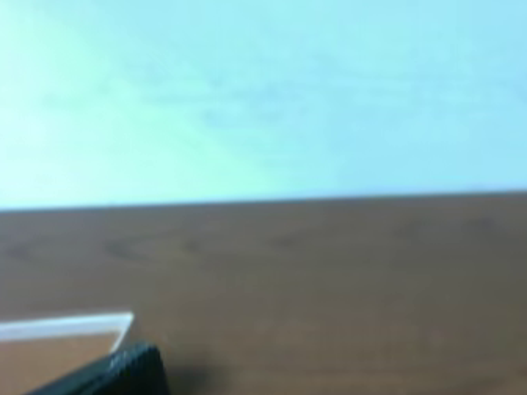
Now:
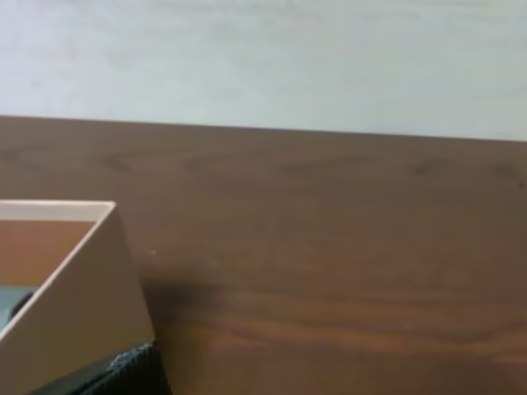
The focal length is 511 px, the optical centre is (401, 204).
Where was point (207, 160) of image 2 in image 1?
[204, 239]
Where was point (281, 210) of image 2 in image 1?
[277, 285]
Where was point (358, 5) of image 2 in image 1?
[332, 84]
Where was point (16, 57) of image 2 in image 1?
[17, 155]
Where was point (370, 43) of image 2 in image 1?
[347, 116]
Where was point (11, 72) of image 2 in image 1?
[13, 170]
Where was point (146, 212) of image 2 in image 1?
[152, 298]
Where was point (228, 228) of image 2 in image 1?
[229, 307]
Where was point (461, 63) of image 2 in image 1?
[432, 127]
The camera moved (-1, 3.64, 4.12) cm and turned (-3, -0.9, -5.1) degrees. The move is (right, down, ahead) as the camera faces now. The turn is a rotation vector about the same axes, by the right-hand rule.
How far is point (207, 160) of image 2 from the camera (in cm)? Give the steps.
In image 1: (204, 239)
Lens distortion: small
Without the rotation = (204, 239) rotated by (3, 0.9, 5.1) degrees = (212, 195)
Shift in y = 195 - 160 = 35 px
Pixels from centre = 195 - 204 = -9 px
Depth = (focal length · move down - pixels from centre · move ahead) / shift = (511 · 3.64 - (-9) · 4.12) / 35 = (1860.04 - (-37.08)) / 35 = 1897.12 / 35 = 54.2 cm
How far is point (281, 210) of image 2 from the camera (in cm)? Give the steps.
In image 1: (277, 285)
Lens distortion: small
Without the rotation = (277, 285) rotated by (3, 0.9, 5.1) degrees = (281, 247)
Shift in y = 247 - 210 = 37 px
Pixels from centre = 247 - 204 = 43 px
Depth = (focal length · move down - pixels from centre · move ahead) / shift = (511 · 3.64 - 43 · 4.12) / 37 = (1860.04 - 177.16) / 37 = 1682.88 / 37 = 45.5 cm
